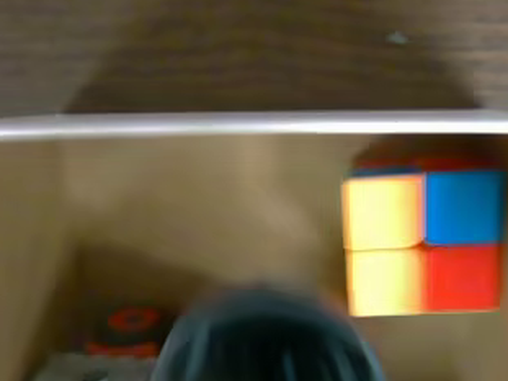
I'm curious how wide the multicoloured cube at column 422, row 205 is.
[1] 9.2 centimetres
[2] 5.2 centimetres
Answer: 2
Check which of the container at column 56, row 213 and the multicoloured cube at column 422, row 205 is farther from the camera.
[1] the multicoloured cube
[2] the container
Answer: 2
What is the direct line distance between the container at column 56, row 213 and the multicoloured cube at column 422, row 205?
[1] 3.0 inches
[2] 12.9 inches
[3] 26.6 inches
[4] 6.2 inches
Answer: 4
